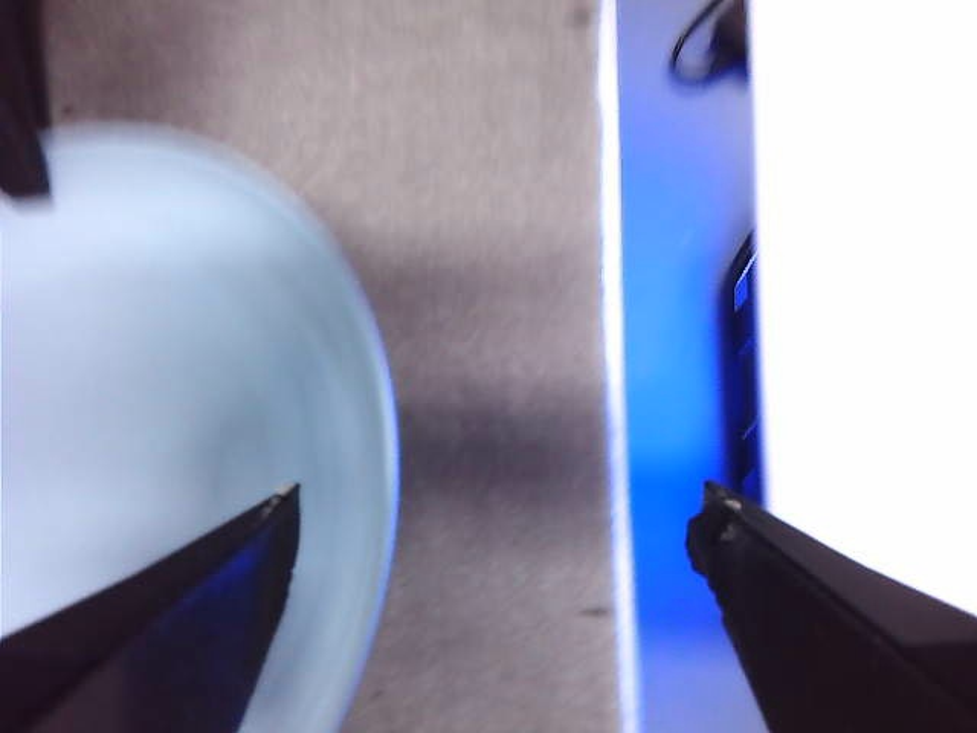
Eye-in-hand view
What is the remaining forward travel for the fingers to reach the plate near (170, 382)? Something like 9 cm.
To grab the plate near (170, 382), do I steer left or right? The answer is left.
